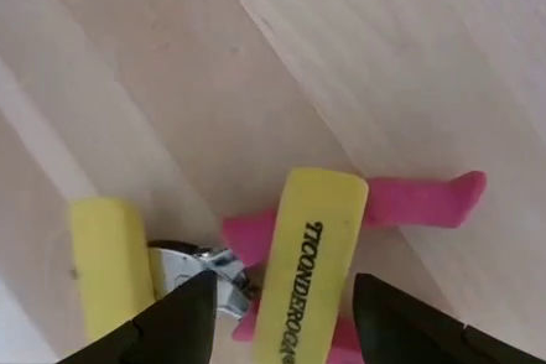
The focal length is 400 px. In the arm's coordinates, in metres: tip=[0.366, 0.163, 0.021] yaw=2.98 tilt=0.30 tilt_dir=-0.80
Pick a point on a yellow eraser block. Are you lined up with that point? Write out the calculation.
Yellow eraser block: pixel (307, 271)
Going straight down, the gripper lands at: (285, 285)
Offset right in the image ≈ 0.005 m
Offset up in the image ≈ 0.005 m
Image right, in the arm's axes = (cos(yaw), sin(yaw)) = (cos(2.98), sin(2.98)) = (-0.987, 0.161)
Image up, in the arm's axes = (-sin(yaw), cos(yaw)) = (-0.161, -0.987)
Move = offset right × image right + offset up × image up = 0.005 × (-0.987, 0.161) + 0.005 × (-0.161, -0.987) = (-0.006, -0.004) m
Target = tip + move = (0.366, 0.163) + (-0.006, -0.004) = (0.360, 0.159) m
Distance to move = √((-0.006)² + (-0.004)²) = 0.007 m
Lined up (within 0.02 m)? 0.007 < 0.02, so yes
